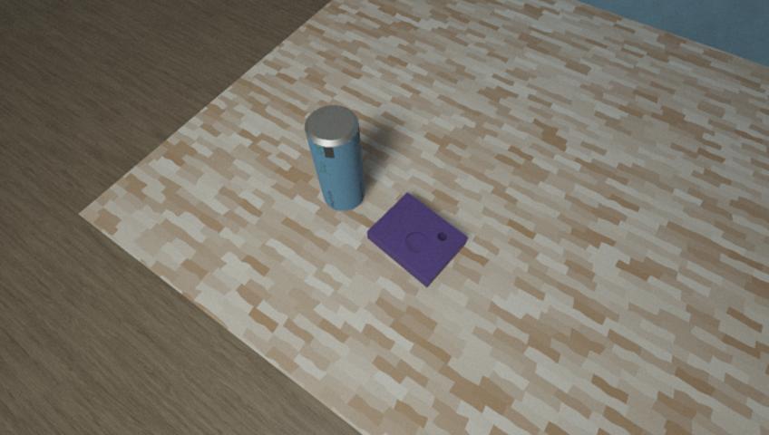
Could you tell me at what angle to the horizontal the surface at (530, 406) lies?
Approximately 0 deg.
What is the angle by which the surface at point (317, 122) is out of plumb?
Approximately 90 deg.
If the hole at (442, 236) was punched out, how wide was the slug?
Approximately 11 mm.
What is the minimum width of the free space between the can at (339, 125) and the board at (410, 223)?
Approximately 37 mm.
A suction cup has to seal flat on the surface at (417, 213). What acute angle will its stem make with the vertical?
Approximately 0 deg.
